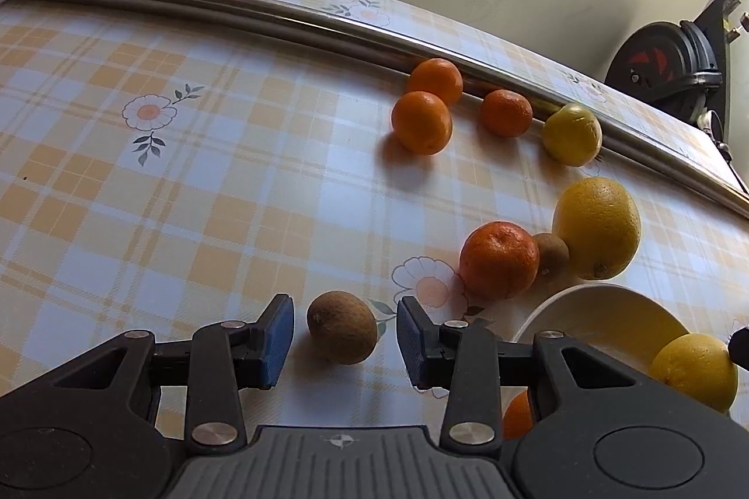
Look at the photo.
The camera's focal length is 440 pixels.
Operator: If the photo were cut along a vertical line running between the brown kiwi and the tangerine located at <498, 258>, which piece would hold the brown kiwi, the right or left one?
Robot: left
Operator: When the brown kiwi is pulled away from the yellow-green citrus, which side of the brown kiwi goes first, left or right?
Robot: left
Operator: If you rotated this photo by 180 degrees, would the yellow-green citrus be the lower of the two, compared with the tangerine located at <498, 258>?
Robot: yes
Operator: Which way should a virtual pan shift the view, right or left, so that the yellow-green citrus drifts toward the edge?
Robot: left
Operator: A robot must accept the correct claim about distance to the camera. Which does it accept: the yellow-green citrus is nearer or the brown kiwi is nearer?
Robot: the brown kiwi is nearer
